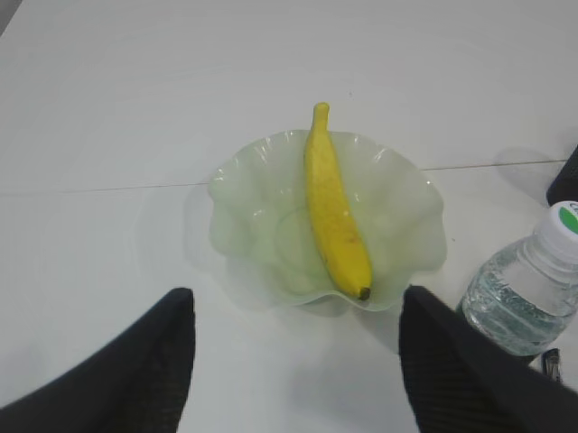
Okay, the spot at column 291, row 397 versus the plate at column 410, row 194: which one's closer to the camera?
The spot at column 291, row 397, it seems.
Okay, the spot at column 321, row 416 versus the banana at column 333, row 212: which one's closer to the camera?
The spot at column 321, row 416, it seems.
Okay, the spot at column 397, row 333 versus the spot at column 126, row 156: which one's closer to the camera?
The spot at column 397, row 333, it seems.
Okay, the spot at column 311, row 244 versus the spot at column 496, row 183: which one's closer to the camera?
The spot at column 311, row 244, it seems.
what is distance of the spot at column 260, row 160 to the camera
The camera is 45.7 cm from the spot at column 260, row 160.
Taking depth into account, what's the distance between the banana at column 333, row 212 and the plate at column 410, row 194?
Close to 7.9 cm.
